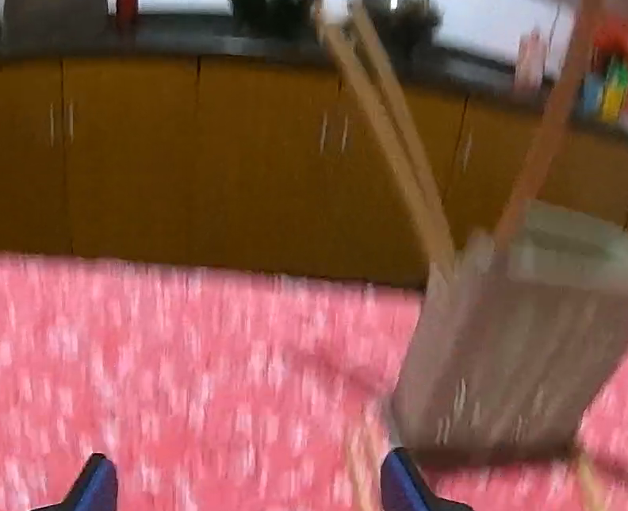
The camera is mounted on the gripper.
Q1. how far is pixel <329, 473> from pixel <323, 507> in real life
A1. 2.4 centimetres

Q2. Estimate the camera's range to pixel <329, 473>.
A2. 26.0 centimetres

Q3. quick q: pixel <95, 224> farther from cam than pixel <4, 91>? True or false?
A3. true

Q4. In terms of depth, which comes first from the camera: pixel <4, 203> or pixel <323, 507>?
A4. pixel <323, 507>

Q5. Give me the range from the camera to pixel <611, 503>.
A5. 26.4 centimetres

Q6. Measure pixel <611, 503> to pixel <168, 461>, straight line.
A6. 30.0 centimetres

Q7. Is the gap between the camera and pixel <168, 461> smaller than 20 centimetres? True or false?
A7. false

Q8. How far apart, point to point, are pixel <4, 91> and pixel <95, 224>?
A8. 50.9 centimetres

